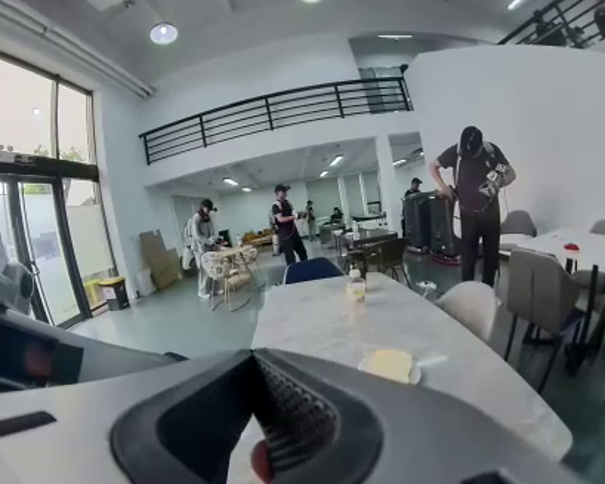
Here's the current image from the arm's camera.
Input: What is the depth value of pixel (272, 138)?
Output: That's 4.22 m.
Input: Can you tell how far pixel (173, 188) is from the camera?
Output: Pixel (173, 188) sits about 5.18 m away.
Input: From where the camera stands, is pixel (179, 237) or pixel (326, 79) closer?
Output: Pixel (326, 79) is closer.
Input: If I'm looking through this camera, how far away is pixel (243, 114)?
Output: 4.23 m.
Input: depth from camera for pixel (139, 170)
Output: 4.05 m.
